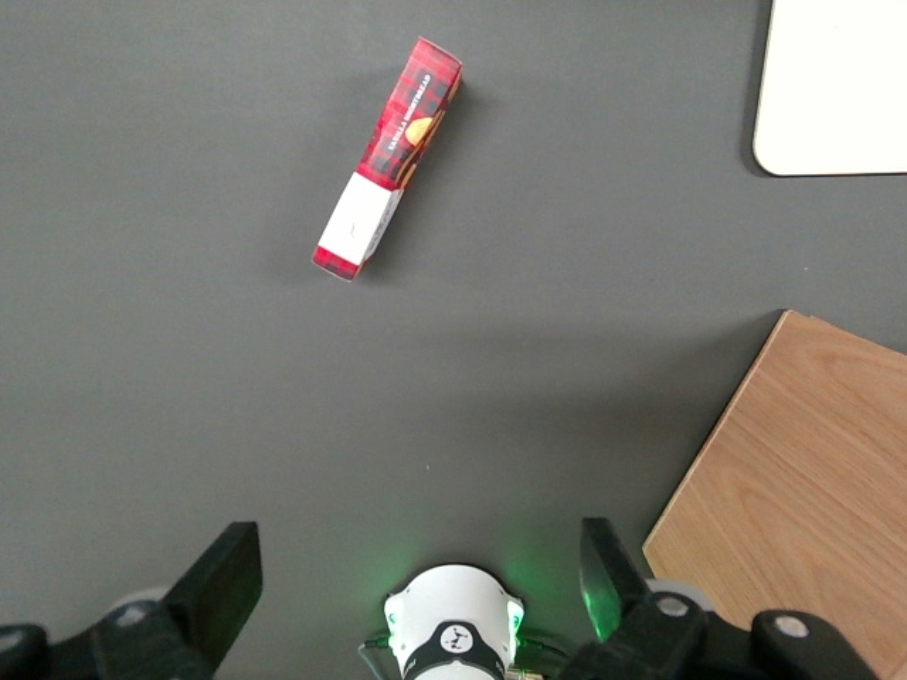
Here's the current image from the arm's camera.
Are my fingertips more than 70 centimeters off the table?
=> No.
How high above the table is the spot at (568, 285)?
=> Its height is 0.0 centimeters.
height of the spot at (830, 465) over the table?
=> Its height is 17.6 centimeters.
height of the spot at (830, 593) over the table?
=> It's 24.6 centimeters up.
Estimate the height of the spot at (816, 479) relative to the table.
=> Its height is 17.3 centimeters.
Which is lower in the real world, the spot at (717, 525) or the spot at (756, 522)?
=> It's the spot at (717, 525).
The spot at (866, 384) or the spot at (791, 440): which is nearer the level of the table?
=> It's the spot at (791, 440).
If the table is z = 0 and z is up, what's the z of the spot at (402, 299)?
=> Its height is 0.0 centimeters.
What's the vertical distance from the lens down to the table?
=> The camera is at 59.8 centimeters.
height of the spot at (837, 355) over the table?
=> It's 10.9 centimeters up.
